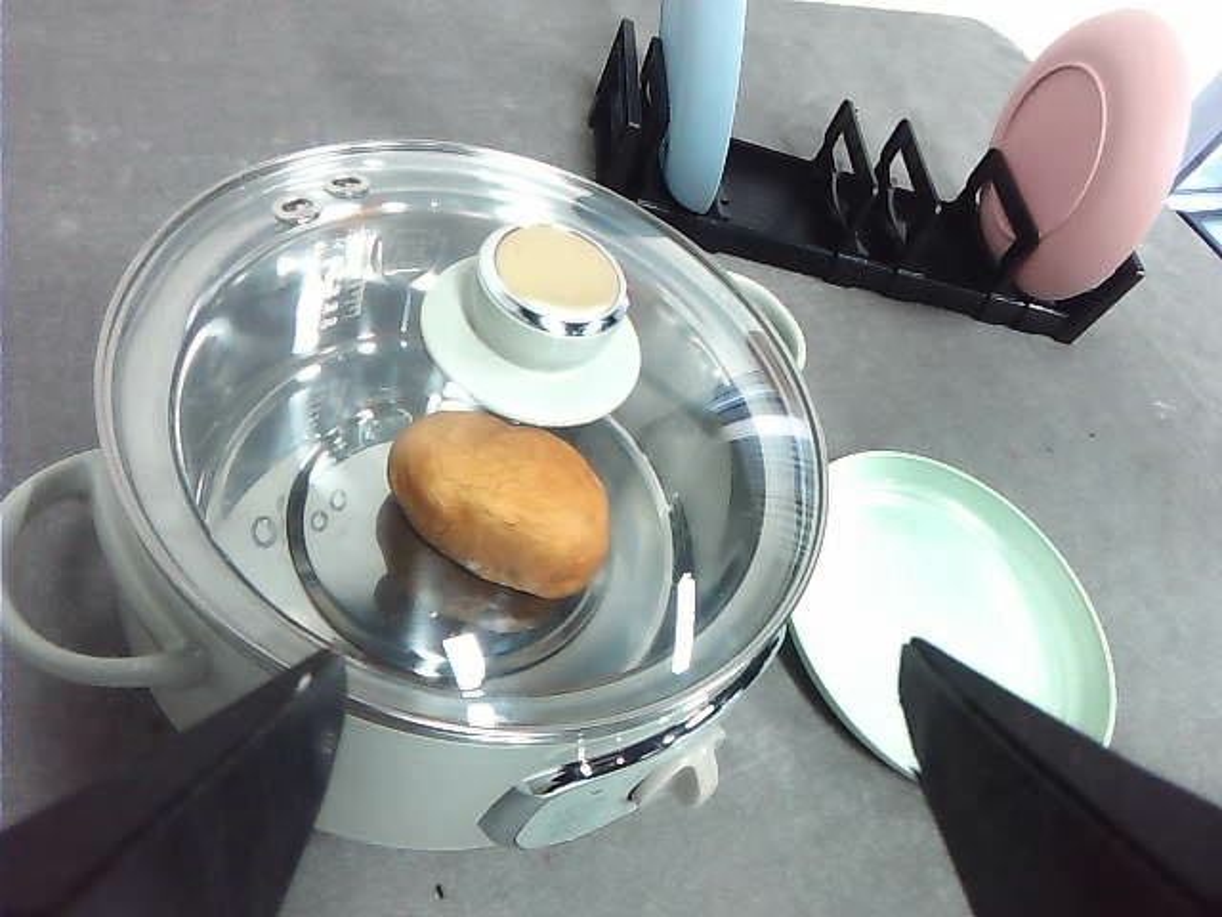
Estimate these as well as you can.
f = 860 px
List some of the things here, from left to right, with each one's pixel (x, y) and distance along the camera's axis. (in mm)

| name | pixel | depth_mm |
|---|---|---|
| glass pot lid | [262, 358] | 333 |
| brown bread roll | [522, 509] | 322 |
| black dish rack | [844, 218] | 649 |
| light green plate | [915, 545] | 526 |
| pink plate | [1093, 134] | 579 |

